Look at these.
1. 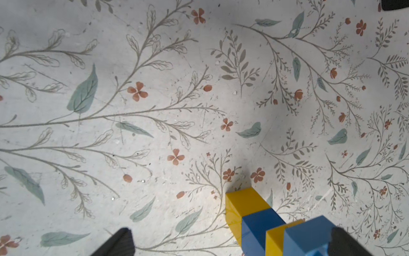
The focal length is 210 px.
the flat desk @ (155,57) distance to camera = 174 millimetres.
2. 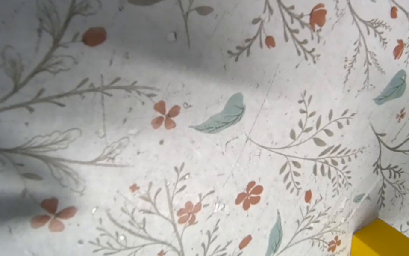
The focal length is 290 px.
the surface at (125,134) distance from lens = 115 millimetres.
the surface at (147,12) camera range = 104 millimetres.
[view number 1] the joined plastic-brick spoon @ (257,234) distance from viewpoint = 172 millimetres.
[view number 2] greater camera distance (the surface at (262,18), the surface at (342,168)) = The surface at (342,168).
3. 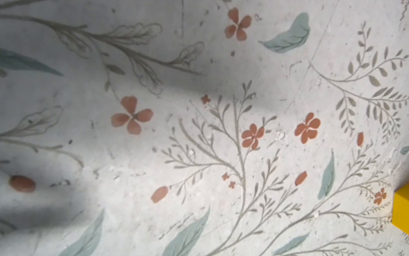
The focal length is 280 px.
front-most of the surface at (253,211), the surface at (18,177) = The surface at (18,177).
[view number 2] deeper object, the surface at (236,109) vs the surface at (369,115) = The surface at (369,115).
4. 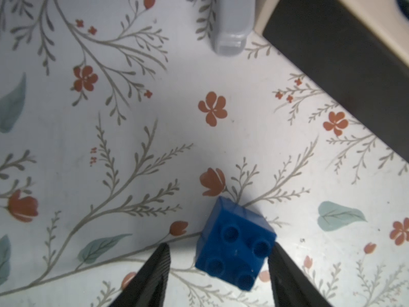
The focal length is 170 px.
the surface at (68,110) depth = 100 millimetres.
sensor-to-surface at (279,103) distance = 97 millimetres.
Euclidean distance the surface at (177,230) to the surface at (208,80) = 84 millimetres.
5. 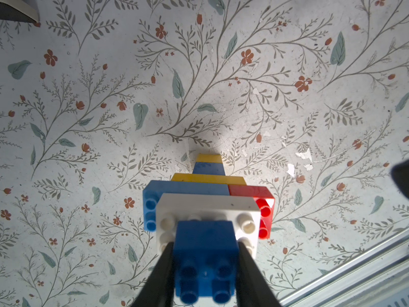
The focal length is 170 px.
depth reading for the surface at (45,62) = 215 millimetres.
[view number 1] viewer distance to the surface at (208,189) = 217 millimetres.
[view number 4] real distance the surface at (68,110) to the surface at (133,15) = 60 millimetres.
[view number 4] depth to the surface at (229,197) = 101 millimetres.
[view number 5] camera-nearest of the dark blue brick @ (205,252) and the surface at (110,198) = The dark blue brick @ (205,252).
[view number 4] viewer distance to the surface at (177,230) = 103 millimetres.
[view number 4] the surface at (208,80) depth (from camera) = 97 millimetres.
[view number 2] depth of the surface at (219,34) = 119 millimetres.
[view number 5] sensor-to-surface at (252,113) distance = 221 millimetres.
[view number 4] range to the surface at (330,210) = 102 millimetres.
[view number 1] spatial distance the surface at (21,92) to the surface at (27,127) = 22 millimetres.
